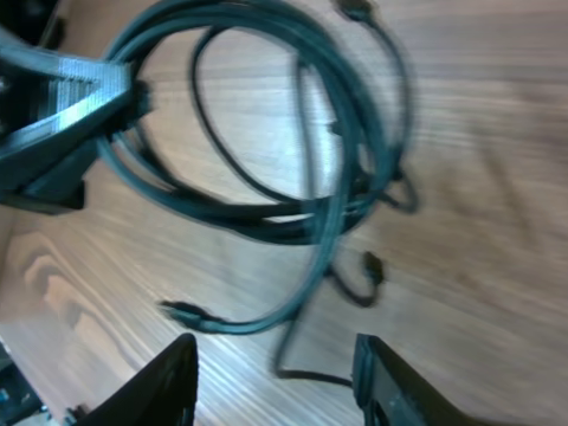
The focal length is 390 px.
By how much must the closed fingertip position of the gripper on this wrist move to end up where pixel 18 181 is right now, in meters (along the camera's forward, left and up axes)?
(0.079, 0.121, 0.049)

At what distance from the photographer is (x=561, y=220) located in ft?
0.816

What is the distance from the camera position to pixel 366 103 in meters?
0.157

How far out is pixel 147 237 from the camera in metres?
0.504

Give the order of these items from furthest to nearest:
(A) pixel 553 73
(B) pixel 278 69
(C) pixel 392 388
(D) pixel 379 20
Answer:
(B) pixel 278 69 → (D) pixel 379 20 → (A) pixel 553 73 → (C) pixel 392 388

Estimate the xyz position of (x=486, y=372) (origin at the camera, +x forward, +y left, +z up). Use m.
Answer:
(0.262, -0.139, -0.109)

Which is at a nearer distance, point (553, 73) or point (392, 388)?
point (392, 388)

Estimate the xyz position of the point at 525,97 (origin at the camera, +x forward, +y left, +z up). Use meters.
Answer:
(0.270, -0.171, 0.082)

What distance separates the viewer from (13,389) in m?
1.827

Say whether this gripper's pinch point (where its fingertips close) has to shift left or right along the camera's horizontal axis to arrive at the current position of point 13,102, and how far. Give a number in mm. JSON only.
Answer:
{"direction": "left", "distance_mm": 117}

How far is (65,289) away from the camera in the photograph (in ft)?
2.022

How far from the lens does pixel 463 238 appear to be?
11.10 inches

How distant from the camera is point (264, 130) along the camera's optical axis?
410mm

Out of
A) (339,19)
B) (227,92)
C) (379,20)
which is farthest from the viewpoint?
(227,92)

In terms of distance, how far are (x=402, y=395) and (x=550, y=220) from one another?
0.809 feet

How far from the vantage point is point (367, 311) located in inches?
12.47

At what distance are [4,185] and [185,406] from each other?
0.150 meters

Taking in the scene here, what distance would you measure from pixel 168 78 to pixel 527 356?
50.5cm

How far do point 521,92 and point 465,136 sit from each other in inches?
1.80

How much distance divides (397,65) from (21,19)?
0.272 meters

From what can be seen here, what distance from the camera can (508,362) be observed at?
0.255 m

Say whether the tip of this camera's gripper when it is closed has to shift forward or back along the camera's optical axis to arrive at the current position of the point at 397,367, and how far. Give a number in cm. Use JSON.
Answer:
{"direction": "back", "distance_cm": 2.1}

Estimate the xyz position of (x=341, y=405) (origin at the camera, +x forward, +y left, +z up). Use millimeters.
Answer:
(319, -48, -160)

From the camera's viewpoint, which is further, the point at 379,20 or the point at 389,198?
the point at 379,20

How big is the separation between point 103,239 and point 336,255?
15.24 inches

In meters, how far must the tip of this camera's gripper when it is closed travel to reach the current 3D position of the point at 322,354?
0.259

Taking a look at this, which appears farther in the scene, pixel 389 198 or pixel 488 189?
pixel 389 198
